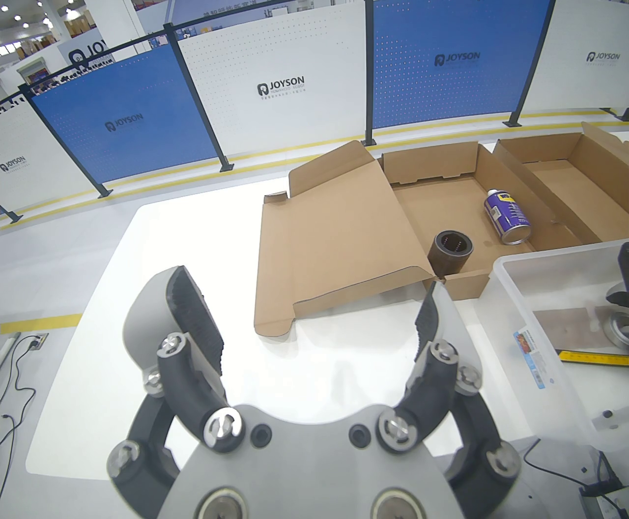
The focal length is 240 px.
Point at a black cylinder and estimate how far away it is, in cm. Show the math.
Position in the image: (450, 249)
Edge pixels: (432, 243), (464, 263)
Apparent size = √((464 − 432)² + (263 − 243)²) = 38 px
True size ≈ 4.9 cm
Distance from the camera = focal length × true size ÷ apparent size = 240 × 4.9 ÷ 38 = 30.9 cm
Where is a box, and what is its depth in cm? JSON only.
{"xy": [538, 276], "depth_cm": 29.6}
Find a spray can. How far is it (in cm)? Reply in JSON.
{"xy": [512, 226], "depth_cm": 36.1}
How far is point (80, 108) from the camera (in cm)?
193.6
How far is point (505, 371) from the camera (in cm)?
27.6
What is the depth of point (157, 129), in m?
2.145
